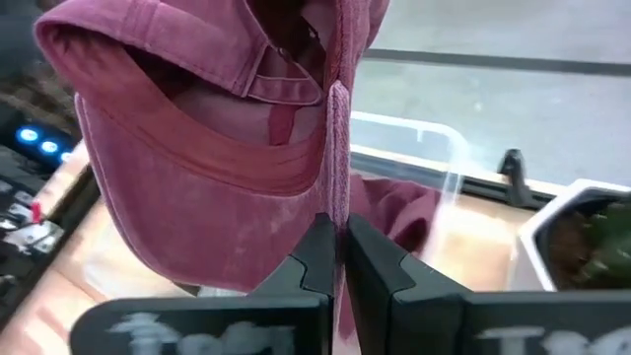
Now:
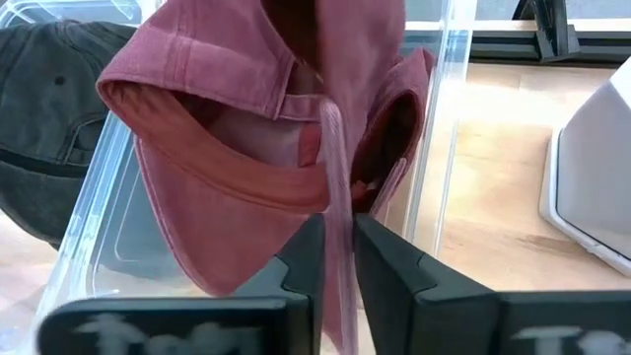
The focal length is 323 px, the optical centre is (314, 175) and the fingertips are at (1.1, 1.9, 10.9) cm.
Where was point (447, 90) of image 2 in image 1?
[443, 210]
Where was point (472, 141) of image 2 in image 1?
[461, 248]
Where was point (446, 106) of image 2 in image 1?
[442, 221]
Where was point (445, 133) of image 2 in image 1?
[442, 239]
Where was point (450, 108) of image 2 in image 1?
[445, 222]
